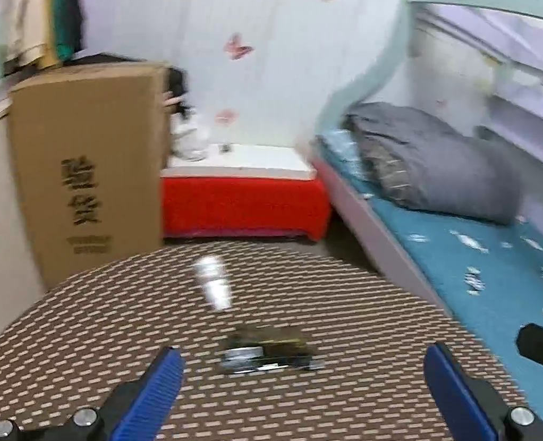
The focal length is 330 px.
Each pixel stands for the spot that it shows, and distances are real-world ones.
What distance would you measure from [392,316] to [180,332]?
8.80 inches

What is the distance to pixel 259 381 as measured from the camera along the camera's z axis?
246mm

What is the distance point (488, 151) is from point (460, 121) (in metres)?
0.627

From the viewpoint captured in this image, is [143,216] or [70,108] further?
[143,216]

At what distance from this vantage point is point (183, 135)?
1.326 meters

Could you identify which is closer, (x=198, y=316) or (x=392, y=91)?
(x=198, y=316)

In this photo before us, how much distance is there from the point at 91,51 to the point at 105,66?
21.00 inches

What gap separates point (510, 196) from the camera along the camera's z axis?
1282 millimetres

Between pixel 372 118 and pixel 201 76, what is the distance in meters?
0.842

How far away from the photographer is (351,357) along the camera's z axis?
278mm

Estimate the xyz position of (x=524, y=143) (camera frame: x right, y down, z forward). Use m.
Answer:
(1.509, -0.526, 1.509)

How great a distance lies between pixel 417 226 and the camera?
1.144 m

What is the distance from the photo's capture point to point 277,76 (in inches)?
59.14

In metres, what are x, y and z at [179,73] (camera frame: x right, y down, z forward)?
(-0.406, -0.645, 1.286)

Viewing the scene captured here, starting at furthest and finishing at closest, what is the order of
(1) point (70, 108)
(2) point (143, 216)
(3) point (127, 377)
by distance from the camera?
(2) point (143, 216), (1) point (70, 108), (3) point (127, 377)

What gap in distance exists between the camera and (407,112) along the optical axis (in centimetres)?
155.3

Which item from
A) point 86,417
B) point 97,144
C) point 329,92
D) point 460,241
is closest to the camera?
point 86,417

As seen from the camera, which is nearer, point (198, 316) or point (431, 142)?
point (198, 316)

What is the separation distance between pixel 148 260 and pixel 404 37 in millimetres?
1743

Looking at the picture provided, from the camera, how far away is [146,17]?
118.5 cm

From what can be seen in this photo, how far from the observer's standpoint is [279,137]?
1684 millimetres

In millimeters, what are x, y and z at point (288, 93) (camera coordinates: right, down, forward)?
(73, -644, 1561)

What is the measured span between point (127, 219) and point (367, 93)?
1.341m
